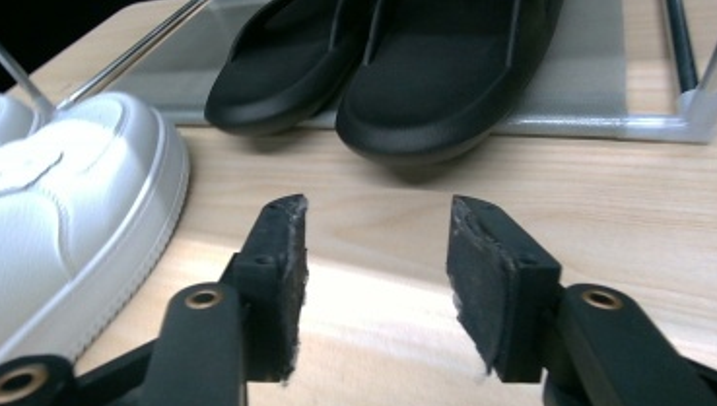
- What's the distance to pixel <473, 107> from the camera position, in centimeters? Roughly is fine. Answer in JSON.
- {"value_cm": 19}
- Pixel <127, 278> vs pixel <655, 340>: how much deeper into the scene is the first, in centimeters? Roughly is fine. Answer in JSON.
- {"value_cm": 15}
- How far is pixel <88, 228> from where the picture was taken, in centimeters? Roughly is fine. Answer in JSON.
- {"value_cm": 20}
- I need to know if pixel <663, 92> is closer than 13 cm to the camera. Answer in JSON.
- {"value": false}
